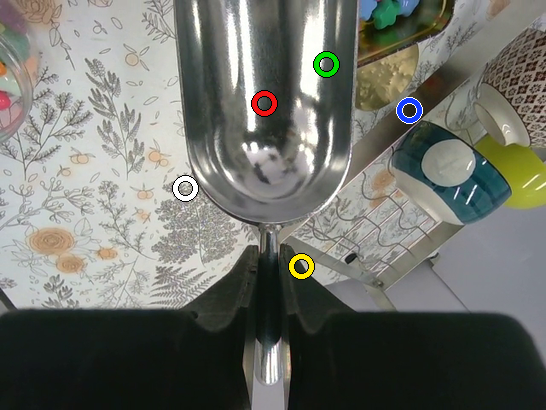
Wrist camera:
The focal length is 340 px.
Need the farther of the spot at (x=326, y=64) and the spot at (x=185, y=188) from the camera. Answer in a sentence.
The spot at (x=185, y=188) lies farther out.
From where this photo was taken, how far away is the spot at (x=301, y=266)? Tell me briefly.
Depth: 0.11 m.
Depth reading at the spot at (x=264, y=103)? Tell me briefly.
Maybe 0.11 m.
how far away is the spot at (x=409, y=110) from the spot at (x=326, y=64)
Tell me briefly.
About 0.22 m.
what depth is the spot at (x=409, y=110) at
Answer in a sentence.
I'd estimate 0.30 m.
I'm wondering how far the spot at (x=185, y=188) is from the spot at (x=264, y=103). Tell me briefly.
About 0.26 m apart.
